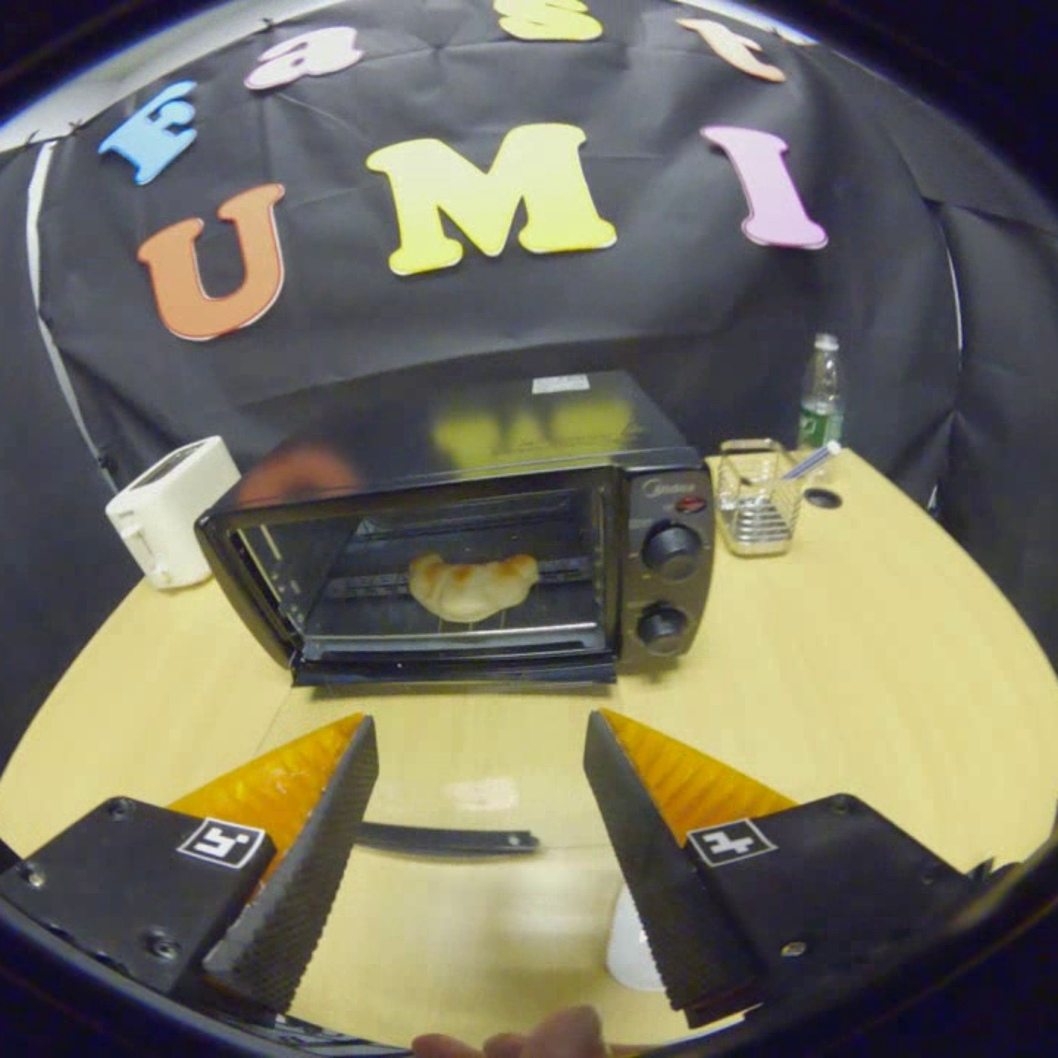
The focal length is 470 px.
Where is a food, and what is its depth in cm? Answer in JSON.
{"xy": [465, 592], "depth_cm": 35.7}
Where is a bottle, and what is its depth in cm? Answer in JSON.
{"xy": [823, 409], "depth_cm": 46.5}
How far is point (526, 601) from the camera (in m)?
0.36
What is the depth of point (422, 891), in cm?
20.0
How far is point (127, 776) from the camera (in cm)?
28.2
